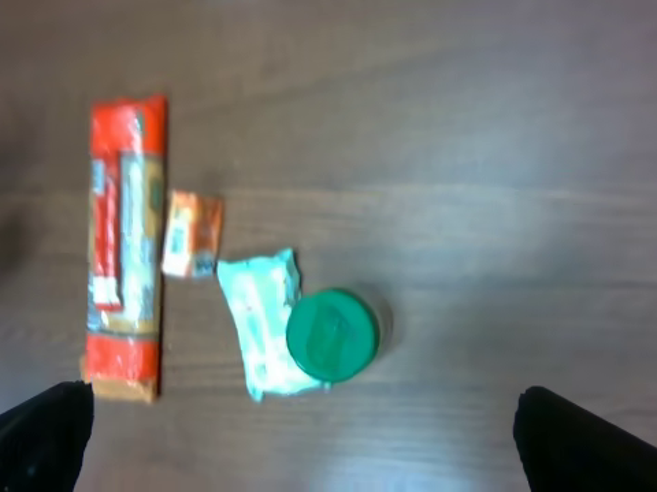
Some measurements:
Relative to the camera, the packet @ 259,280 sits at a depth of 397 mm.
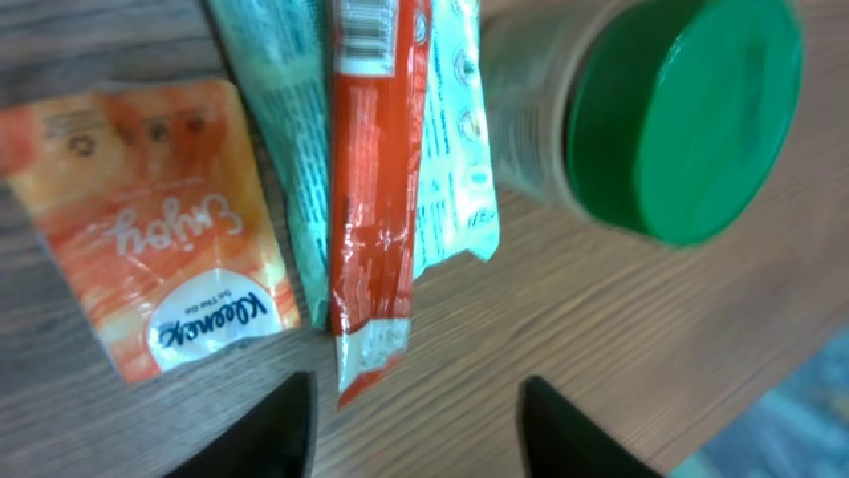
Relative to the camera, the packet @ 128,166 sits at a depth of 102 mm.
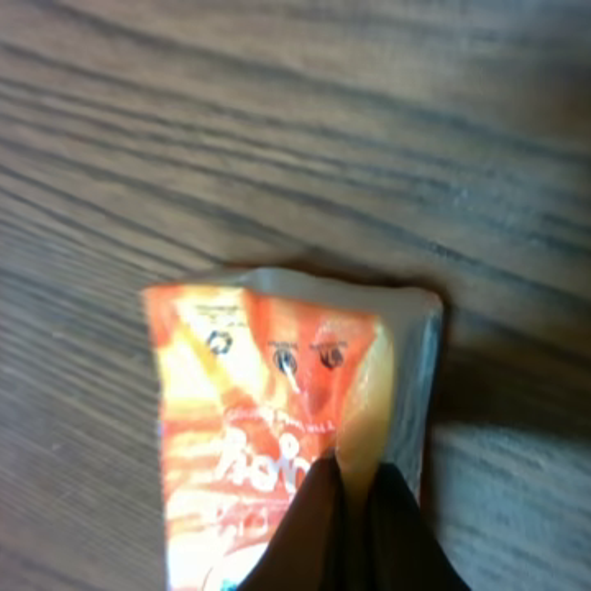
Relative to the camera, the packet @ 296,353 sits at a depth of 98 mm.
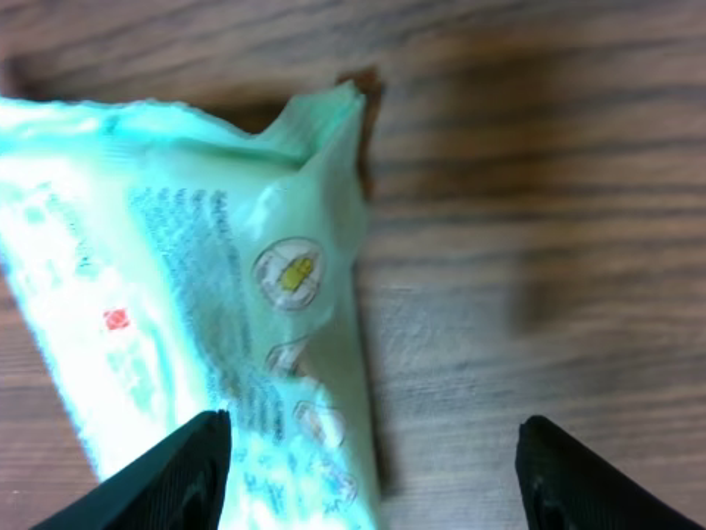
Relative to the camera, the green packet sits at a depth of 93 mm.
